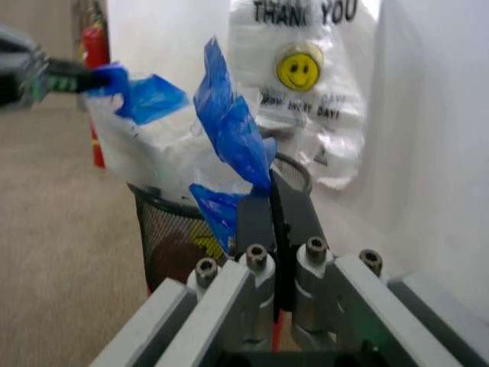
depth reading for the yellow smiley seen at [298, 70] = 542 millimeters
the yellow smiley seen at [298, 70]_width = 86 millimeters
